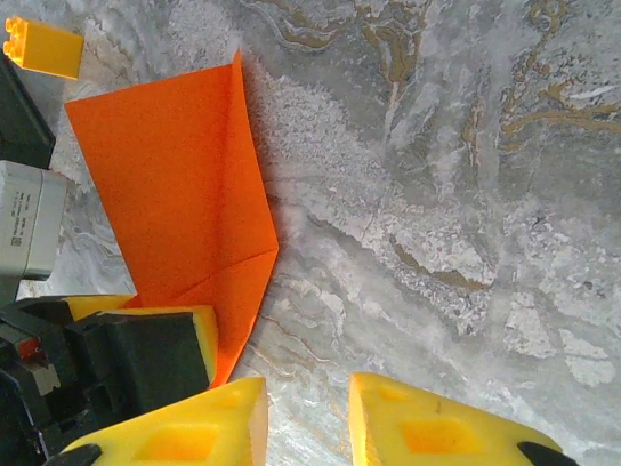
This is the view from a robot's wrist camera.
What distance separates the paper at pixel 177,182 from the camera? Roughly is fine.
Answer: 217 millimeters.
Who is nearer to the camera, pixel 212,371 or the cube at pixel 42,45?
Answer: Pixel 212,371.
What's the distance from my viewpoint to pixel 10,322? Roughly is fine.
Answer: 178 millimeters.
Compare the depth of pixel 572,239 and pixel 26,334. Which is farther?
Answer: Pixel 26,334.
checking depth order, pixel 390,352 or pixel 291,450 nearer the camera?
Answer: Pixel 390,352.
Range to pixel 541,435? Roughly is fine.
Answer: 65 millimeters.
